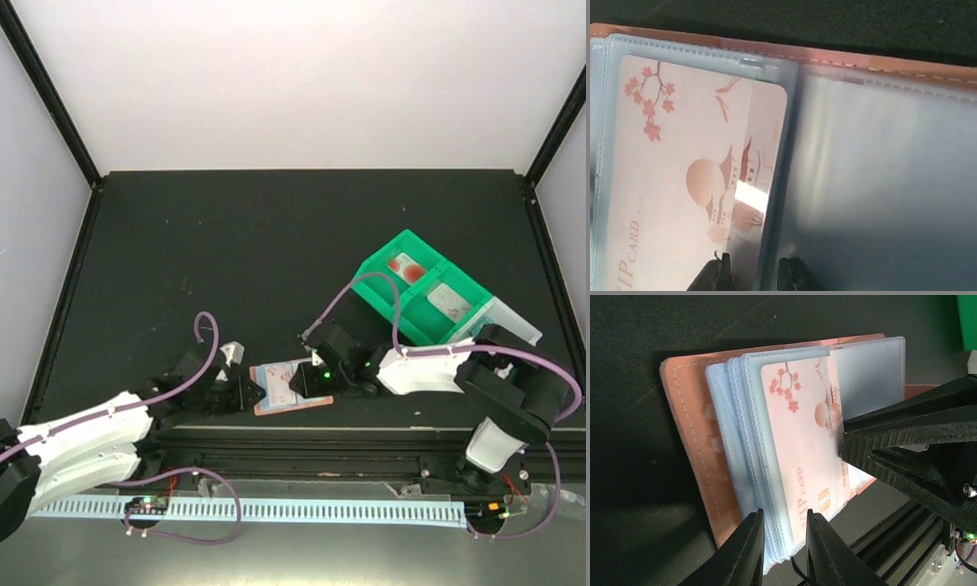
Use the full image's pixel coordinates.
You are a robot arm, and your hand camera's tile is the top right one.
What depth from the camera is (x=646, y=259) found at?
0.11m

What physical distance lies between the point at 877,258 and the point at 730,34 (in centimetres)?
6.7

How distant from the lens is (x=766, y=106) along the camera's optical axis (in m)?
0.09

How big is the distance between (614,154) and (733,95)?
1.90 inches

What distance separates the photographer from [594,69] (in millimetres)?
112

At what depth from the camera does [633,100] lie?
10.5 centimetres

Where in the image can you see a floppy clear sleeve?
[903, 234]

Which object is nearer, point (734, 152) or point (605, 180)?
point (734, 152)

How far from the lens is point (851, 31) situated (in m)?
0.09

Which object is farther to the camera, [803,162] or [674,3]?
[674,3]

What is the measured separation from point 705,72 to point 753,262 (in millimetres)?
48

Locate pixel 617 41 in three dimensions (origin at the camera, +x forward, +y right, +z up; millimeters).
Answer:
(106, -49, 30)

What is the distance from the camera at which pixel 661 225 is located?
0.343 ft

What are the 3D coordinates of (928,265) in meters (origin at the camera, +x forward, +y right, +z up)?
(0.076, 0.028, -0.023)

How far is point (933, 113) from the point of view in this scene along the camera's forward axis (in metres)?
0.07

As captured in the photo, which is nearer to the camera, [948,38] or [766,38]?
[948,38]

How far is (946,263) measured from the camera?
75mm
